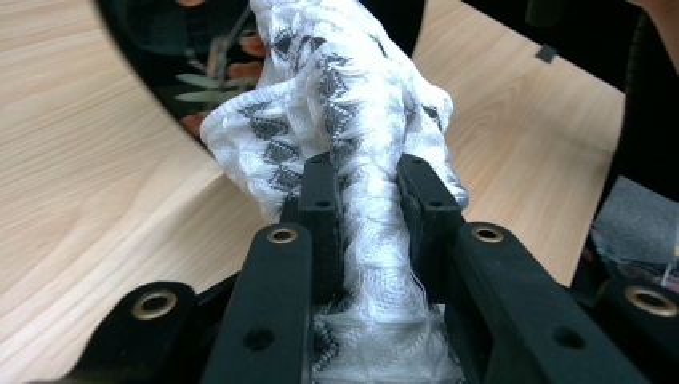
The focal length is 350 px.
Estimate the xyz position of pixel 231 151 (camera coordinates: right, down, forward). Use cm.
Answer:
(-4.3, -1.7, 14.0)

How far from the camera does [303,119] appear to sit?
0.125 meters

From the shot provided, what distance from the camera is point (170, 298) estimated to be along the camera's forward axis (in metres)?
0.063

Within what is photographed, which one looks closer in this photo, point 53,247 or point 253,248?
point 253,248

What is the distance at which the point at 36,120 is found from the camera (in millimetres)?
223

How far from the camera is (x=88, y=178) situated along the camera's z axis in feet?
0.679

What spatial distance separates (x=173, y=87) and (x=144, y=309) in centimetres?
13.4

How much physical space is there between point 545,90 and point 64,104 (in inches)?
17.83

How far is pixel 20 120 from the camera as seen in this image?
8.66 inches

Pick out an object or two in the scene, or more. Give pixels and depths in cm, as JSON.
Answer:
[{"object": "bunched cloth", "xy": [353, 103], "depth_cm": 10.4}, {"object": "plate", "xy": [159, 48], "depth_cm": 15.3}]

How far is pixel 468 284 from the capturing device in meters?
0.070

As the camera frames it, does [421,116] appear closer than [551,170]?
Yes

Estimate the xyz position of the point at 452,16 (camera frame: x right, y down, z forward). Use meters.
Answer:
(0.149, -0.231, 0.455)

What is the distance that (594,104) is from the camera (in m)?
0.398

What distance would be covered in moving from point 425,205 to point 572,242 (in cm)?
24.3

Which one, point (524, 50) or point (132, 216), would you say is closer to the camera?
point (132, 216)

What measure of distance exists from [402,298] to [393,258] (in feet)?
0.033

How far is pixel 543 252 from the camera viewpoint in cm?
25.1
